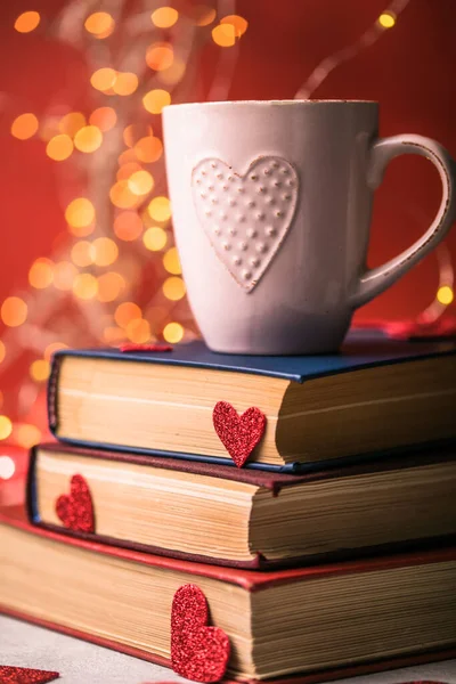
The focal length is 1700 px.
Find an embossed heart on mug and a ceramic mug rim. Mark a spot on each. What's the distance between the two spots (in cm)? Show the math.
Embossed heart on mug: at (245, 212), depth ≈ 70.2 cm
Ceramic mug rim: at (275, 104), depth ≈ 68.6 cm
Offset across the image ≈ 4.4 cm
Depth offset = 70.2 − 68.6 = 1.6 cm
Distance = √(offset across the image² + depth offset²) = √(4.4² + 1.6²) = 4.7 cm
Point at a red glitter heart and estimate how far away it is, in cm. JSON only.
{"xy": [238, 430], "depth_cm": 66.2}
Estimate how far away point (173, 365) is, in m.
0.69
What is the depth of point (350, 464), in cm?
67.6
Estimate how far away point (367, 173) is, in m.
0.71
